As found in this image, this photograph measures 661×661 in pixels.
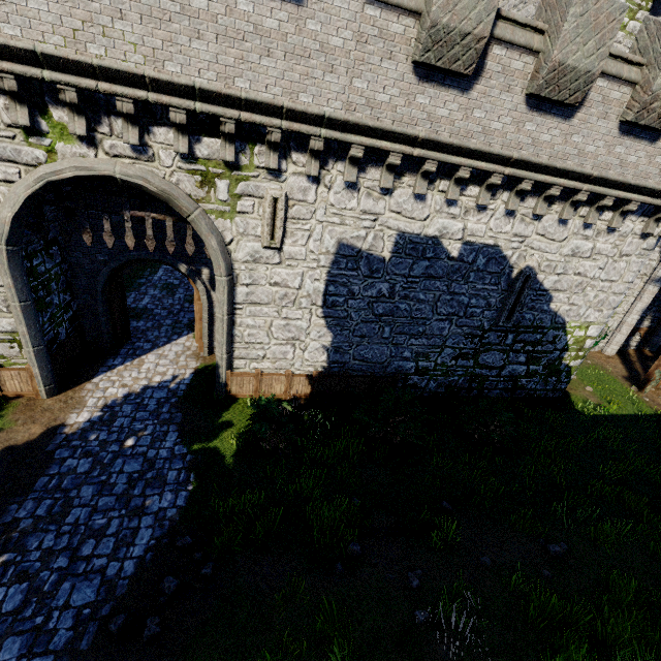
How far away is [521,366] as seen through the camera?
43.7 ft

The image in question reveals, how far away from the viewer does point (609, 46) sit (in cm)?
732

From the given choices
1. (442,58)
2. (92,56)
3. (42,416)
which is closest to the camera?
(92,56)

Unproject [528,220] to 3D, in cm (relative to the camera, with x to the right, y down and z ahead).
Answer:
(609, -339, 1017)

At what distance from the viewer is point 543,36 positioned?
7.47 meters

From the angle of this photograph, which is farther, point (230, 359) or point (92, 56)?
point (230, 359)

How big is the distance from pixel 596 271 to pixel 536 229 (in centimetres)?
334

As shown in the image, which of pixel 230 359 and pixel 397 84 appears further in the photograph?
pixel 230 359

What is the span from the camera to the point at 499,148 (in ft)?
27.7

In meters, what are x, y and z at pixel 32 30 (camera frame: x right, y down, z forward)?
(-5.30, -5.34, 5.88)

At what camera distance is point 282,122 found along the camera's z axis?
7340mm

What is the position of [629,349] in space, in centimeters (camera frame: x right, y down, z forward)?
(1801, 115, 1991)

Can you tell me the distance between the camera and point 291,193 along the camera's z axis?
848 centimetres

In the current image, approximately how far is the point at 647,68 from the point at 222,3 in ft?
32.7

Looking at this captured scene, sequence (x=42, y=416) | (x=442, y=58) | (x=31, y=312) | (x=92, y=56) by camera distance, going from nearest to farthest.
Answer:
(x=92, y=56)
(x=442, y=58)
(x=31, y=312)
(x=42, y=416)

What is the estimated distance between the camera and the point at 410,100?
755cm

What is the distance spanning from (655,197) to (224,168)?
12.8 metres

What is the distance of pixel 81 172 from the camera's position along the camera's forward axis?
725cm

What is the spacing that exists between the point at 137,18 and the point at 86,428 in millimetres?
9520

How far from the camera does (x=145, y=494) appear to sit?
7805 mm

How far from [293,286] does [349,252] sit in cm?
191

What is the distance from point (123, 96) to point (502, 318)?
481 inches

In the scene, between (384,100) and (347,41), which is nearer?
(347,41)
